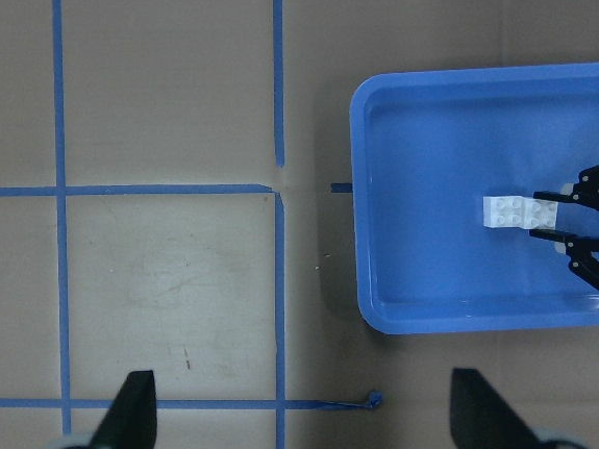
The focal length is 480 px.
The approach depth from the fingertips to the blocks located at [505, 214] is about 346 millimetres.
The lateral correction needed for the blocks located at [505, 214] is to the right.
